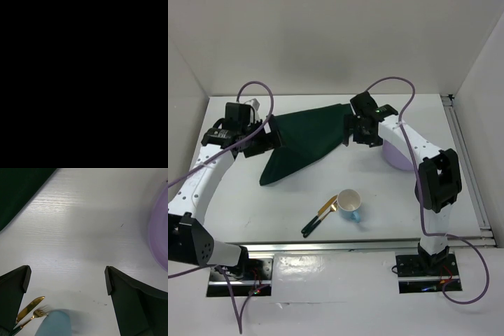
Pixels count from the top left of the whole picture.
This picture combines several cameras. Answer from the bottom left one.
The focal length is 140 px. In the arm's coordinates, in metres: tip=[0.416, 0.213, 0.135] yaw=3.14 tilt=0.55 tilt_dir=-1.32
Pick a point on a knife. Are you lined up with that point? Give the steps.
Knife: at (29, 308)
Spot straight below the gripper: (79, 241)
Gap right in the image ≈ -0.120 m
Gap up in the image ≈ -0.176 m
Image right, in the arm's axes = (cos(yaw), sin(yaw)) = (cos(3.14), sin(3.14)) = (-1.000, 0.002)
Image up, in the arm's axes = (-sin(yaw), cos(yaw)) = (-0.002, -1.000)
Move = gap right · image right + gap up · image up = -0.120 · (-1.000, 0.002) + (-0.176) · (-0.002, -1.000) = (0.120, 0.176) m
Goal = tip + move = (0.416, 0.213) + (0.120, 0.176) = (0.536, 0.389) m
Distance to move = √(0.120² + 0.176²) = 0.213 m
Lined up (within 0.02 m)? 0.213 ≥ 0.02, so no
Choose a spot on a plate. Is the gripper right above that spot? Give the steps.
Plate: at (167, 235)
Spot straight below the gripper: (79, 241)
Gap right in the image ≈ 0.151 m
Gap up in the image ≈ 0.016 m
Image right, in the arm's axes = (cos(yaw), sin(yaw)) = (cos(3.14), sin(3.14)) = (-1.000, 0.002)
Image up, in the arm's axes = (-sin(yaw), cos(yaw)) = (-0.002, -1.000)
Move = gap right · image right + gap up · image up = 0.151 · (-1.000, 0.002) + 0.016 · (-0.002, -1.000) = (-0.151, -0.016) m
Goal = tip + move = (0.416, 0.213) + (-0.151, -0.016) = (0.265, 0.197) m
Distance to move = √((-0.151)² + (-0.016)²) = 0.152 m
Lined up (within 0.02 m)? 0.152 ≥ 0.02, so no
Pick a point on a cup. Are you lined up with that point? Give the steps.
Cup: at (53, 323)
Spot straight below the gripper: (79, 241)
Gap right in the image ≈ -0.047 m
Gap up in the image ≈ -0.172 m
Image right, in the arm's axes = (cos(yaw), sin(yaw)) = (cos(3.14), sin(3.14)) = (-1.000, 0.002)
Image up, in the arm's axes = (-sin(yaw), cos(yaw)) = (-0.002, -1.000)
Move = gap right · image right + gap up · image up = -0.047 · (-1.000, 0.002) + (-0.172) · (-0.002, -1.000) = (0.047, 0.172) m
Goal = tip + move = (0.416, 0.213) + (0.047, 0.172) = (0.463, 0.385) m
Distance to move = √(0.047² + 0.172²) = 0.178 m
Lined up (within 0.02 m)? 0.178 ≥ 0.02, so no
